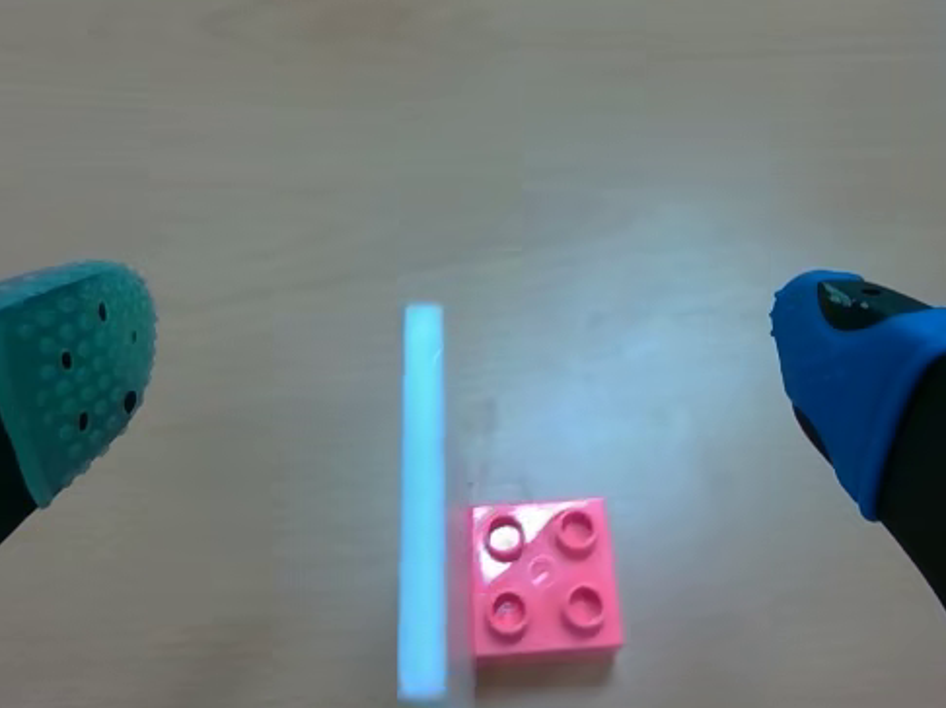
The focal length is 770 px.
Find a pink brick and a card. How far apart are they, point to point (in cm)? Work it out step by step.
Pink brick: at (545, 578), depth ≈ 17.4 cm
Card: at (421, 516), depth ≈ 9.9 cm
Gap in the image plane ≈ 4.2 cm
Depth gap = 17.4 - 9.9 = 7.5 cm
Straight-line distance = √(gap in the image plane² + depth gap²) = √(4.2² + 7.5²) = 8.6 cm
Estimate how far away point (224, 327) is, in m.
0.229
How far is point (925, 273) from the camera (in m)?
0.257
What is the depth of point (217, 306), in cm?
23.3
